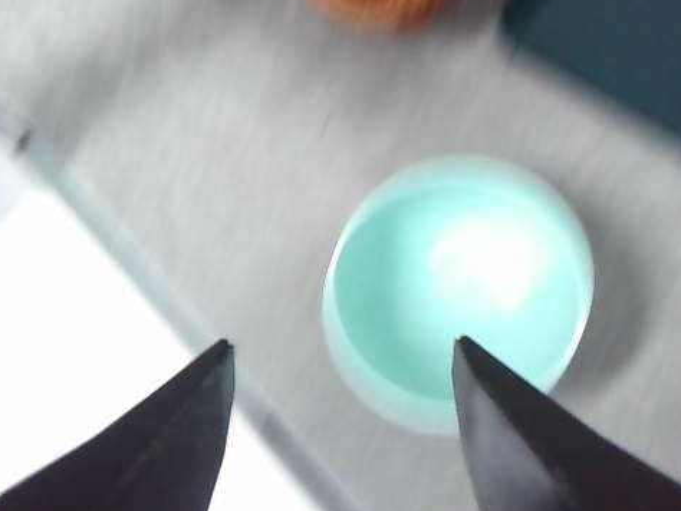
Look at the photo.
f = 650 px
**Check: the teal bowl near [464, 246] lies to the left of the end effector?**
No.

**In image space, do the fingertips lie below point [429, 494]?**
No.

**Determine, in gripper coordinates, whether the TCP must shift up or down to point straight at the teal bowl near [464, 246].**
Down.

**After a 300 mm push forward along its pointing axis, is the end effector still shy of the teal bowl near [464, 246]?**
No.

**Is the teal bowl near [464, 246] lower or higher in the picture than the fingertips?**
Higher.

